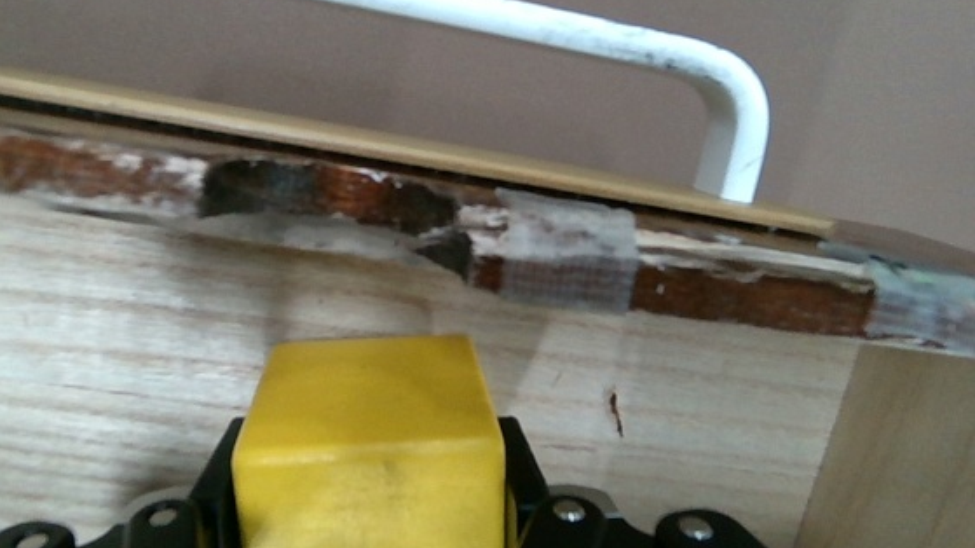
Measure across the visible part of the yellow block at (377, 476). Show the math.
Real size ≈ 5.0 cm
Edges: (232, 476), (504, 476)
Size in pixels = 504 - 232 = 272 px
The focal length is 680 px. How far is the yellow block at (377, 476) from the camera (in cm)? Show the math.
Distance from the camera = focal length · real size / size in pixels = 680 · 5.0 / 272 = 12.5 cm
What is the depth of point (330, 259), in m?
0.162
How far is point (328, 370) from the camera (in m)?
0.150
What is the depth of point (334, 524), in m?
0.125
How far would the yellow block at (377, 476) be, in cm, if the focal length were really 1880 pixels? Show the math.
Distance from the camera = focal length · real size / size in pixels = 1880 · 5.0 / 272 = 34.6 cm
